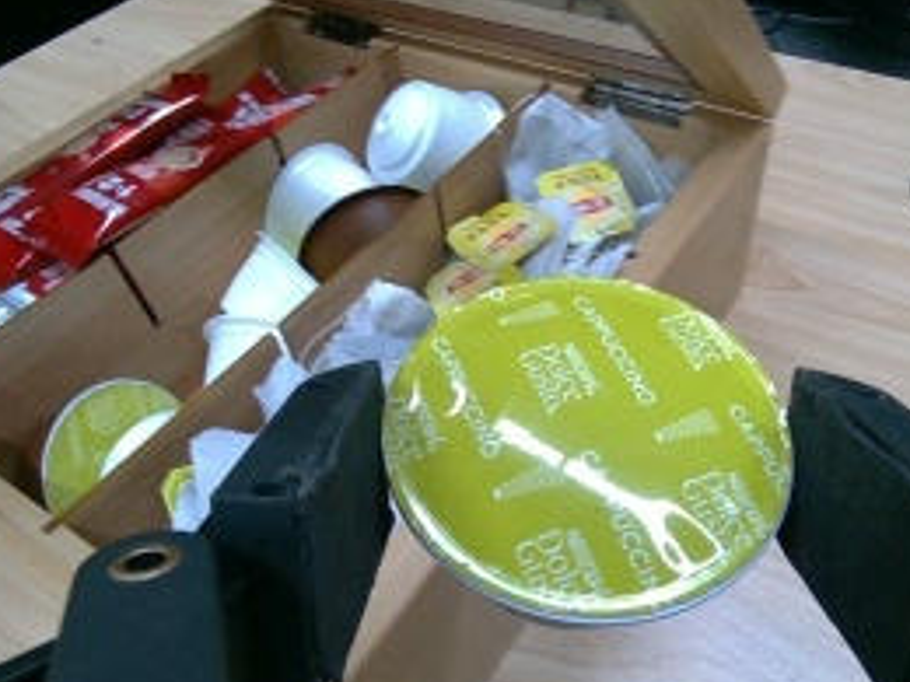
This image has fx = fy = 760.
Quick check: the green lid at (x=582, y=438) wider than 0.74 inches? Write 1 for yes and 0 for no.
1
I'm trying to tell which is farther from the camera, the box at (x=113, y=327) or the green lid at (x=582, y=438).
The box is deeper.
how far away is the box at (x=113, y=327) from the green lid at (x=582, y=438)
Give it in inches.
I get 7.9 inches.
